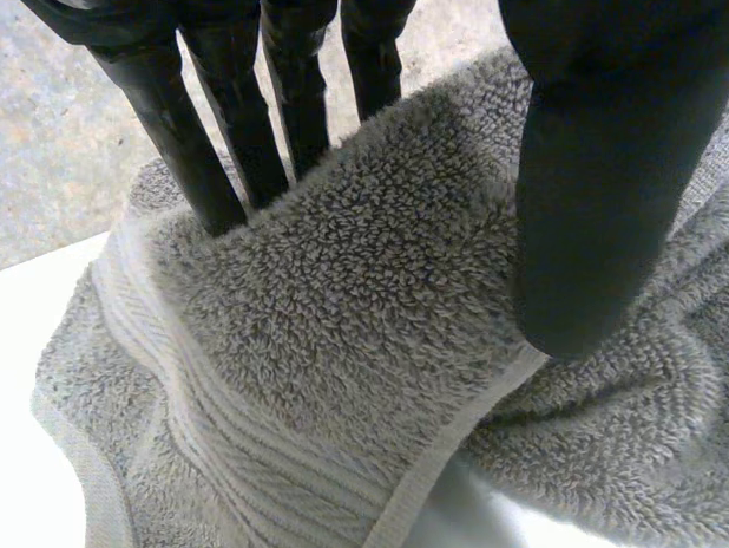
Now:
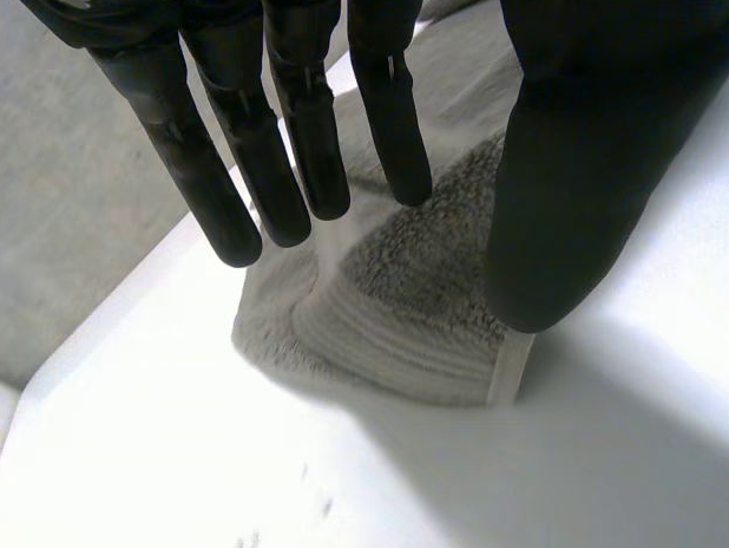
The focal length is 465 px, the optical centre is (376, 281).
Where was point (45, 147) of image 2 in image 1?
[26, 94]
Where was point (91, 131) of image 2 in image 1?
[82, 99]
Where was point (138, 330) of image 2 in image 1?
[0, 323]
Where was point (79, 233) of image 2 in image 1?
[21, 190]
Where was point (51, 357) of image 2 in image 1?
out of view
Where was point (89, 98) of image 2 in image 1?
[95, 68]
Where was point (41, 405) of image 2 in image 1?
out of view
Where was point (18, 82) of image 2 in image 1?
[28, 23]
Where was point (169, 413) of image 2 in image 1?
out of view
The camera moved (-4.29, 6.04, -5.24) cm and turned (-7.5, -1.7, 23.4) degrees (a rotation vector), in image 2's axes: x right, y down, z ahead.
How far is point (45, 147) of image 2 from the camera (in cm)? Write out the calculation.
In image 1: (26, 94)
Lens distortion: small
Without the rotation = (26, 94) rotated by (7.5, 1.7, -23.4) degrees = (-25, 186)
Shift in x = -25 - 45 = -70 px
Pixels from centre = -25 - 376 = -401 px
Depth = (focal length · move right - pixels from centre · move ahead) / shift = (465 · (-4.29) - (-401) · (-5.24)) / (-70) = (-1994.85 - 2101.24) / (-70) = -4096.09 / (-70) = 58.5 cm
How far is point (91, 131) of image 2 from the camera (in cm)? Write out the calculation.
In image 1: (82, 99)
Lens distortion: small
Without the rotation = (82, 99) rotated by (7.5, 1.7, -23.4) degrees = (28, 167)
Shift in x = 28 - 91 = -63 px
Pixels from centre = 28 - 376 = -348 px
Depth = (focal length · move right - pixels from centre · move ahead) / shift = (465 · (-4.29) - (-348) · (-5.24)) / (-63) = (-1994.85 - 1823.52) / (-63) = -3818.37 / (-63) = 60.6 cm
